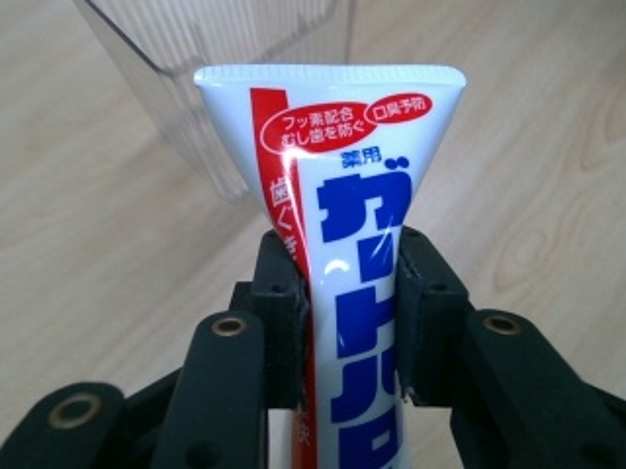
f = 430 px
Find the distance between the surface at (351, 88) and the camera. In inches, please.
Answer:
about 3.3 in
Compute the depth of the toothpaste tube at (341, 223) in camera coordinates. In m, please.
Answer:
about 0.086 m
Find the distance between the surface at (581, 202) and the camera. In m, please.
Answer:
about 0.248 m
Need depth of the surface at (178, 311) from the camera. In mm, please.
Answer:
about 228 mm
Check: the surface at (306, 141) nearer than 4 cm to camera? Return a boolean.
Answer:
false
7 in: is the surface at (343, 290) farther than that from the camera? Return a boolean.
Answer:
false
